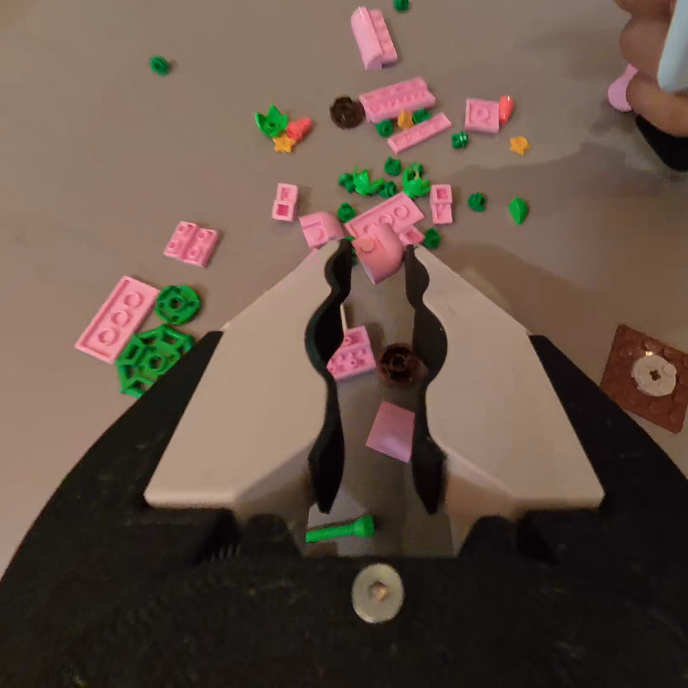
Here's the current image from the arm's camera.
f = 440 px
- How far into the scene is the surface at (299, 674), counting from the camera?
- roughly 4.9 cm
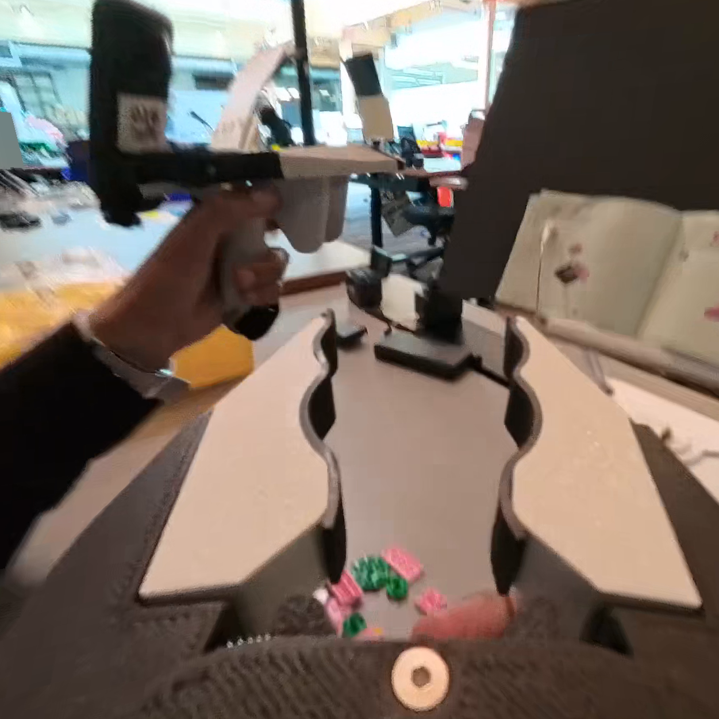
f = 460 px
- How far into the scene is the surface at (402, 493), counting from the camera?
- roughly 41.1 cm
